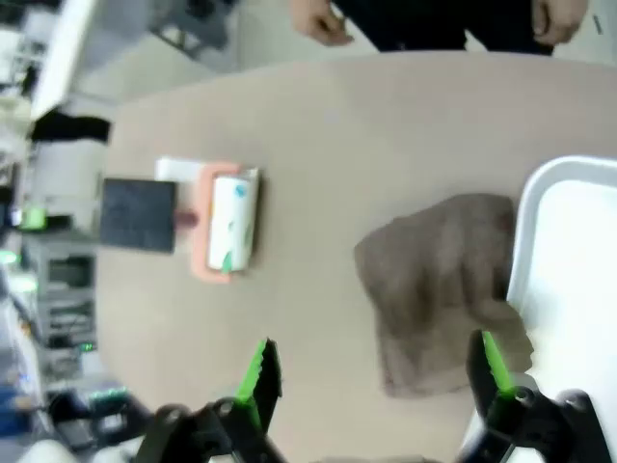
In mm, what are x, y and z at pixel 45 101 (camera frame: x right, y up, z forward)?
(-1075, 585, 1105)

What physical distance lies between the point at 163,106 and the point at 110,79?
2516 millimetres

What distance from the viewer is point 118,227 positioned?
0.339m

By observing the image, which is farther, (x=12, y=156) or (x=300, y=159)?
(x=12, y=156)

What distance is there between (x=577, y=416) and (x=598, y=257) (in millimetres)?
226

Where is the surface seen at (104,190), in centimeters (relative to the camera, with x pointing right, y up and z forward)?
(-21.2, 5.5, 33.2)

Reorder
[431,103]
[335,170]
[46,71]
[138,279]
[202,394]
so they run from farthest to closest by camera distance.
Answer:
[46,71] > [138,279] > [202,394] > [335,170] > [431,103]

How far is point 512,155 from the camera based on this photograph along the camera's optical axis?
256 millimetres

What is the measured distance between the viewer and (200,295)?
470 mm

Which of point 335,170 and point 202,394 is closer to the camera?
point 335,170

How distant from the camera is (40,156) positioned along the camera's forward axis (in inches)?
135.64

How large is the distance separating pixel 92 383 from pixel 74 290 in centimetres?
60.4

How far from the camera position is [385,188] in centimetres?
32.3

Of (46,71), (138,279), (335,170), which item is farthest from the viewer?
(46,71)

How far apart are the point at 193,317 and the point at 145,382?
0.223 m

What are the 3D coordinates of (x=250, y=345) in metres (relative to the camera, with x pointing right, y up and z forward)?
(-0.065, -0.127, 0.415)

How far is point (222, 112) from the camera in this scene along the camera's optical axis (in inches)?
17.76

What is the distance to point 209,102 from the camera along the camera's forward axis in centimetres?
46.7

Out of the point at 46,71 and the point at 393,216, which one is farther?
the point at 46,71

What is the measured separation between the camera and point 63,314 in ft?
5.449

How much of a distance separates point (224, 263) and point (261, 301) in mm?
70

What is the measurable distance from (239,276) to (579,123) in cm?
40.0

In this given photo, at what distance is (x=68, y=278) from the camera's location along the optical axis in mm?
1832
